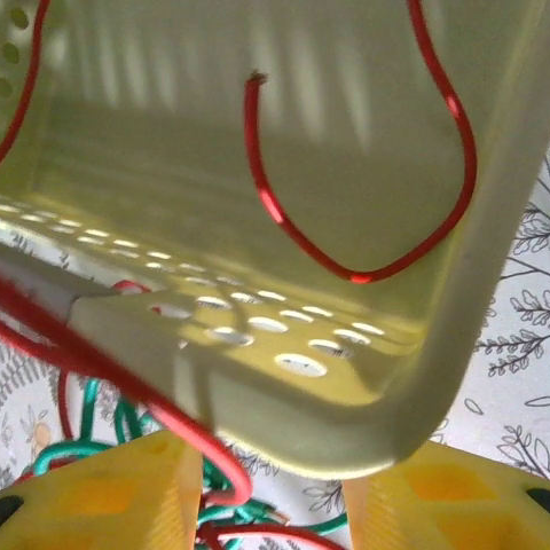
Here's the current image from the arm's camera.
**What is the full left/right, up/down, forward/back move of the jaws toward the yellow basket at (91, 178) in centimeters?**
left by 7.5 cm / up by 2.8 cm / forward by 12.2 cm

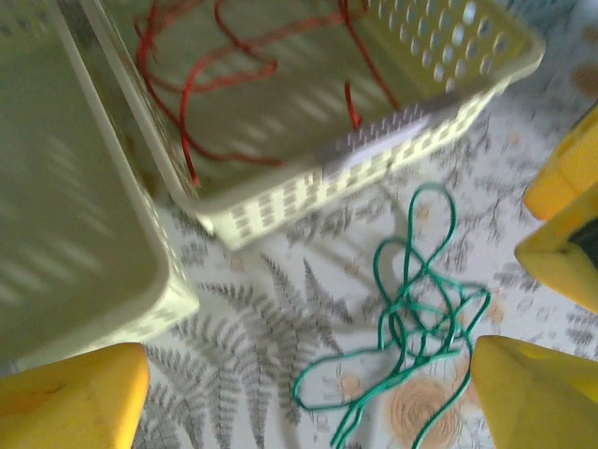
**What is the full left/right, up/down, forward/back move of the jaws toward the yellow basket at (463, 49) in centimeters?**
right by 10.3 cm / up by 7.2 cm / forward by 19.3 cm

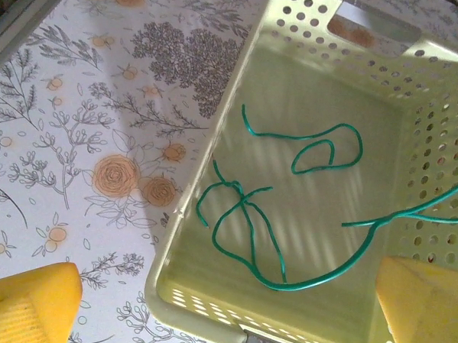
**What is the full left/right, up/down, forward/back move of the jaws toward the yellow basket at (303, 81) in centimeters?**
right by 8.7 cm / up by 1.3 cm / forward by 26.6 cm

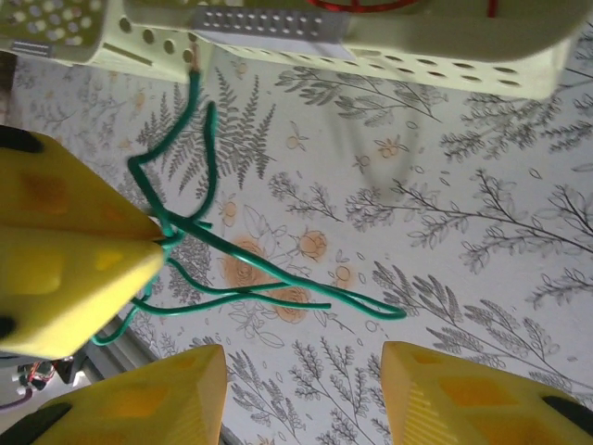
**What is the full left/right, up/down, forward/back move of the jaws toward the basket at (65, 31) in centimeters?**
left by 22.7 cm / up by 9.2 cm / forward by 32.8 cm

